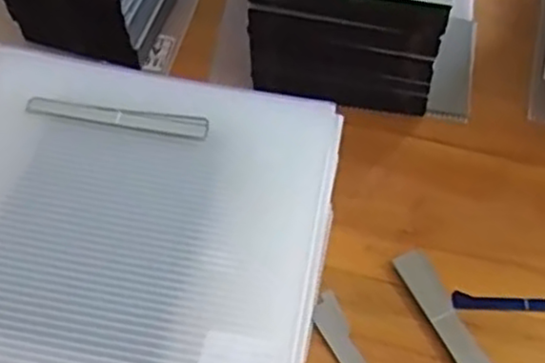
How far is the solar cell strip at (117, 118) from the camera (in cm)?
31.4
